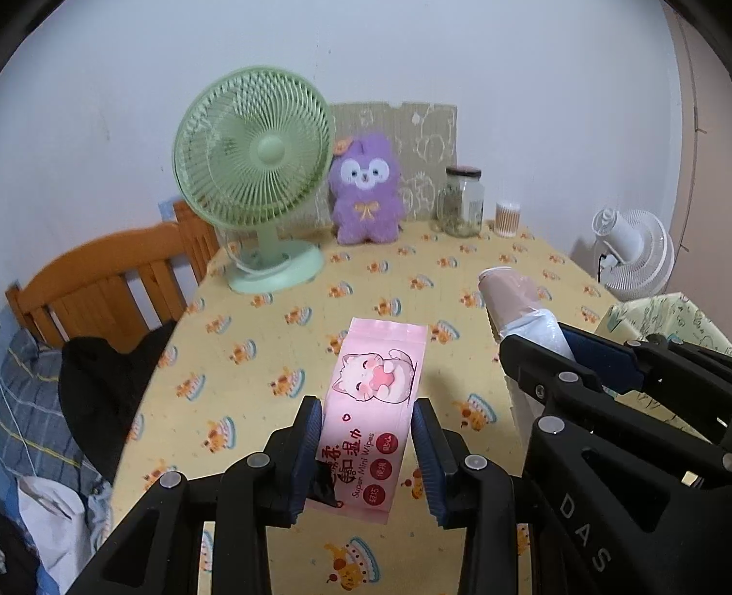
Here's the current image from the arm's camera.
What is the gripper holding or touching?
A pink packet of mini wipes

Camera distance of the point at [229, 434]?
22.9 centimeters.

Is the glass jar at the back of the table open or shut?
The glass jar is shut with a dark lid.

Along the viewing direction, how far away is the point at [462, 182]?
52.6 centimeters.

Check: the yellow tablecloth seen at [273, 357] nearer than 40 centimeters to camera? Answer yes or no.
Yes.

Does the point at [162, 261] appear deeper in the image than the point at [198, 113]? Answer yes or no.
Yes.

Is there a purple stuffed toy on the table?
Yes, a purple stuffed toy is sitting near the back of the table.

